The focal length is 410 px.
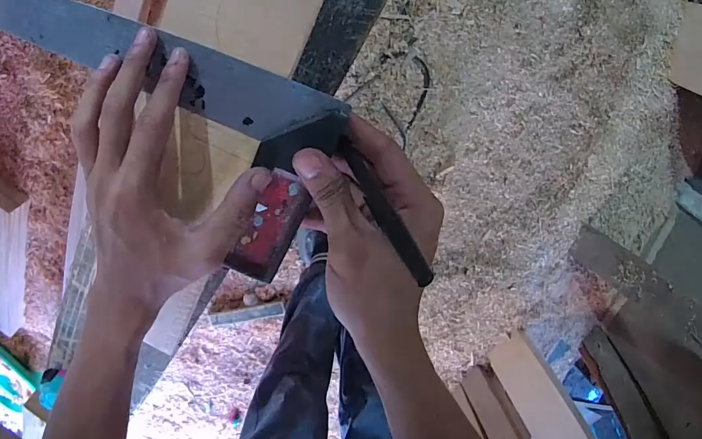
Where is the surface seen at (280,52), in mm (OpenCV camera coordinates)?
(-36, -90, 206)

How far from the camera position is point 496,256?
3.093 ft

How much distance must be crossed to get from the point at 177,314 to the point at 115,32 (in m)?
0.208

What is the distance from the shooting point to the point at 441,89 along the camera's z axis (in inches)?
31.32

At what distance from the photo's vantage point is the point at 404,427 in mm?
252

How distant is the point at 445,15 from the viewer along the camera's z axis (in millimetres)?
724

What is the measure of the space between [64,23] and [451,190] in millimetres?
818

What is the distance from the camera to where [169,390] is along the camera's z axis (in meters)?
1.237

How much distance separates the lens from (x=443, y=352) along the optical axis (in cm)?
107.6

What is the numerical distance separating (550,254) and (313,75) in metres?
0.882

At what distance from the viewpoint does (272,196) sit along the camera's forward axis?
24.1 cm

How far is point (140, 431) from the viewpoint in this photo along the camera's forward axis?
1366mm

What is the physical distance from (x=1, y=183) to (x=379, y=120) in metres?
0.814

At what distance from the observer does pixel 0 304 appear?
709 mm

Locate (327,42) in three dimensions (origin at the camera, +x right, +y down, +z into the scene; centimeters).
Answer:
(-1.2, -11.1, 24.4)

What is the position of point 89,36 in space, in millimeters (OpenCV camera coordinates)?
(-159, -111, 197)

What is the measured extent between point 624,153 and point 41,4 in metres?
1.092
